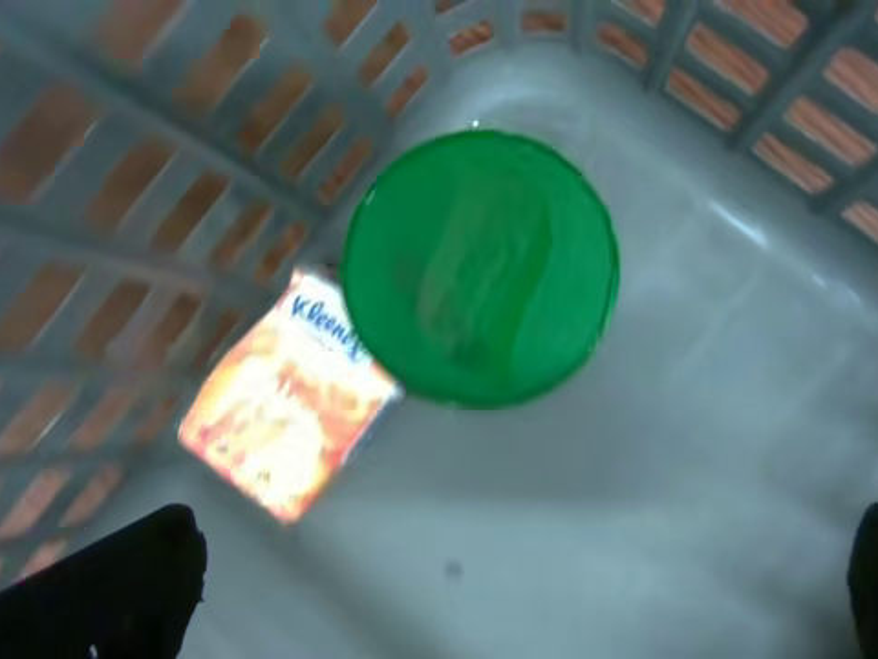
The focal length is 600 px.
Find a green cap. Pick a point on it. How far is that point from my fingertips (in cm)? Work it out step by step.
Where the fingertips would meet: pixel (490, 542), depth ≈ 9.5 cm
Green cap: pixel (480, 271), depth ≈ 14.6 cm
Forward = object depth − fingertip depth = 14.6 − 9.5 = 5.1 cm
Right of the fingertips ≈ -0.3 cm
Down from the fingertips ≈ -4.8 cm
Straight-line distance = √(forward² + right² + down²) = √(5.1² + (-0.3)² + (-4.8)²) = 7.0 cm
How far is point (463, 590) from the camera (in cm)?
22.1
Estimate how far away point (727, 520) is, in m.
0.210
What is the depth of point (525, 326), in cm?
14.5
